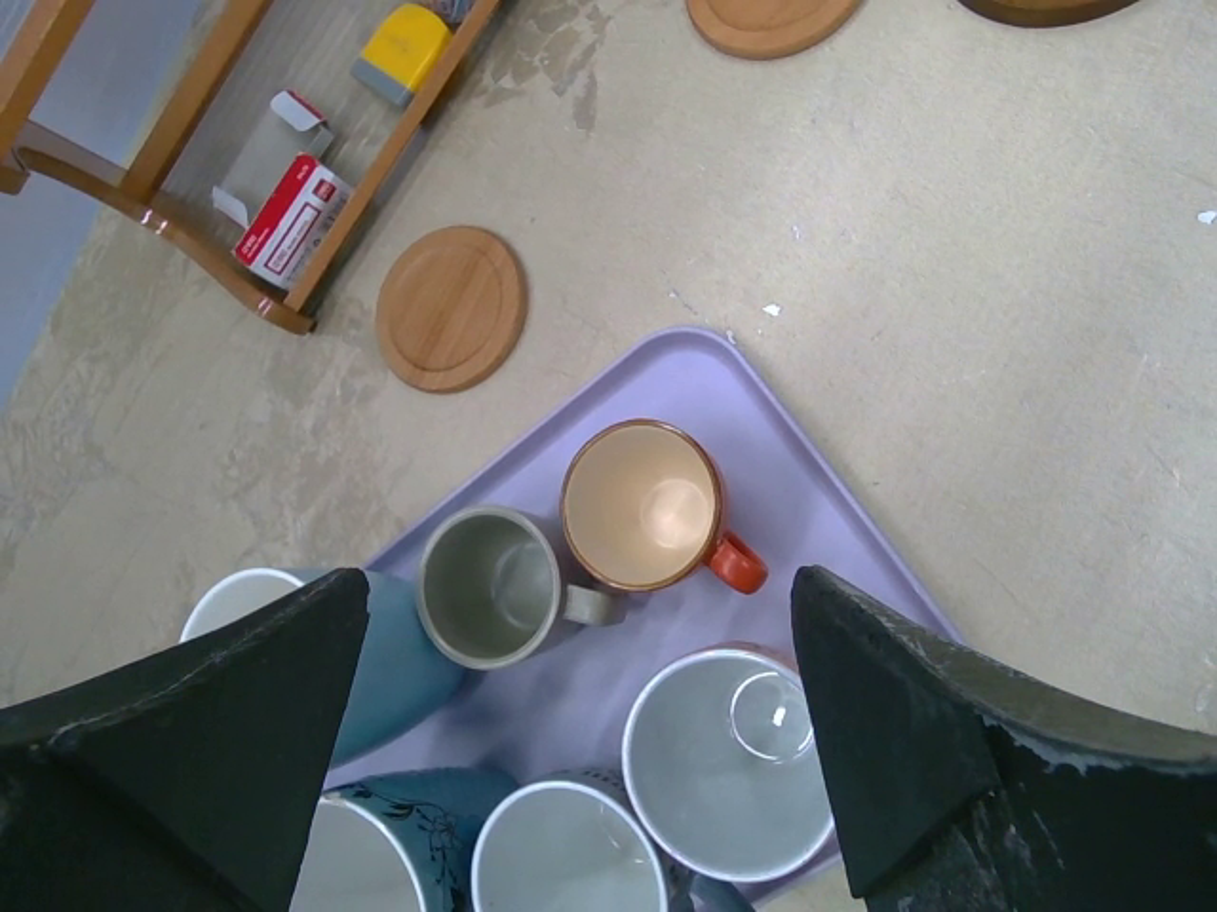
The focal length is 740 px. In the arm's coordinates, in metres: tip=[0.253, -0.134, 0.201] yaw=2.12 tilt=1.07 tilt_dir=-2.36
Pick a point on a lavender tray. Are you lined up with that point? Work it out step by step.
Lavender tray: pixel (539, 717)
Spot straight below the gripper: (737, 596)
Gap right in the image ~ -0.105 m
Gap up in the image ~ -0.054 m
Image right, in the arm's axes = (cos(yaw), sin(yaw)) = (cos(2.12), sin(2.12)) = (-0.522, 0.853)
Image up, in the arm's axes = (-sin(yaw), cos(yaw)) = (-0.853, -0.522)
Move = gap right * image right + gap up * image up = -0.105 * (-0.522, 0.853) + (-0.054) * (-0.853, -0.522) = (0.101, -0.061) m
Goal = tip + move = (0.253, -0.134) + (0.101, -0.061) = (0.354, -0.195) m
Length of the move = sqrt(0.101**2 + (-0.061)**2) = 0.118 m
Lined up (within 0.02 m)? 0.118 >= 0.02, so no
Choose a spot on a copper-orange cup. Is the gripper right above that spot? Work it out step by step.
Copper-orange cup: pixel (643, 494)
Spot straight below the gripper: (737, 596)
Gap right in the image ~ -0.047 m
Gap up in the image ~ 0.044 m
Image right, in the arm's axes = (cos(yaw), sin(yaw)) = (cos(2.12), sin(2.12)) = (-0.522, 0.853)
Image up, in the arm's axes = (-sin(yaw), cos(yaw)) = (-0.853, -0.522)
Move = gap right * image right + gap up * image up = -0.047 * (-0.522, 0.853) + 0.044 * (-0.853, -0.522) = (-0.013, -0.063) m
Goal = tip + move = (0.253, -0.134) + (-0.013, -0.063) = (0.240, -0.197) m
Length of the move = sqrt((-0.013)**2 + (-0.063)**2) = 0.064 m
Lined up (within 0.02 m)? 0.064 >= 0.02, so no
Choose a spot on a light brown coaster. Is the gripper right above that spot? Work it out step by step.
Light brown coaster: pixel (453, 304)
Spot straight below the gripper: (737, 596)
Gap right in the image ~ -0.154 m
Gap up in the image ~ 0.151 m
Image right, in the arm's axes = (cos(yaw), sin(yaw)) = (cos(2.12), sin(2.12)) = (-0.522, 0.853)
Image up, in the arm's axes = (-sin(yaw), cos(yaw)) = (-0.853, -0.522)
Move = gap right * image right + gap up * image up = -0.154 * (-0.522, 0.853) + 0.151 * (-0.853, -0.522) = (-0.048, -0.210) m
Goal = tip + move = (0.253, -0.134) + (-0.048, -0.210) = (0.205, -0.344) m
Length of the move = sqrt((-0.048)**2 + (-0.210)**2) = 0.215 m
Lined up (within 0.02 m)? 0.215 >= 0.02, so no
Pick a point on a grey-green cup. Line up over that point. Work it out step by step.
Grey-green cup: pixel (497, 597)
Spot straight below the gripper: (737, 596)
Gap right in the image ~ -0.121 m
Gap up in the image ~ 0.000 m
Image right, in the arm's axes = (cos(yaw), sin(yaw)) = (cos(2.12), sin(2.12)) = (-0.522, 0.853)
Image up, in the arm's axes = (-sin(yaw), cos(yaw)) = (-0.853, -0.522)
Move = gap right * image right + gap up * image up = -0.121 * (-0.522, 0.853) + 0.000 * (-0.853, -0.522) = (0.063, -0.103) m
Goal = tip + move = (0.253, -0.134) + (0.063, -0.103) = (0.316, -0.237) m
Length of the move = sqrt(0.063**2 + (-0.103)**2) = 0.121 m
Already lined up (within 0.02 m)? 0.121 >= 0.02, so no
